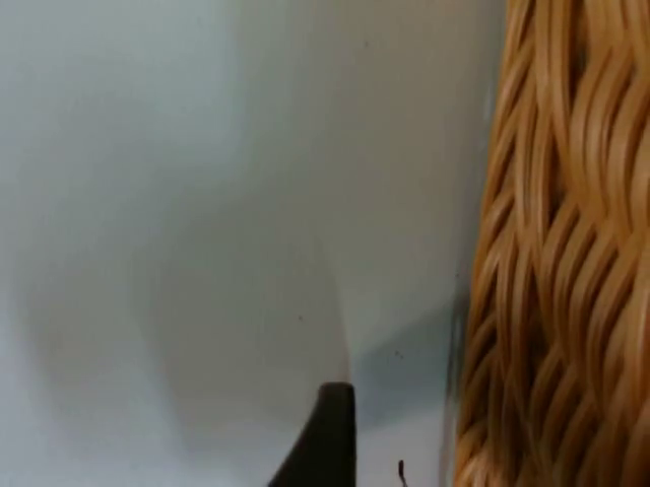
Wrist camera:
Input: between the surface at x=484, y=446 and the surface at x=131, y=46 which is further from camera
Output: The surface at x=484, y=446
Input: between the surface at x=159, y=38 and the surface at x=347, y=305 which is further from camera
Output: The surface at x=347, y=305
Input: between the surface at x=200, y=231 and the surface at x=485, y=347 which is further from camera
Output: The surface at x=485, y=347
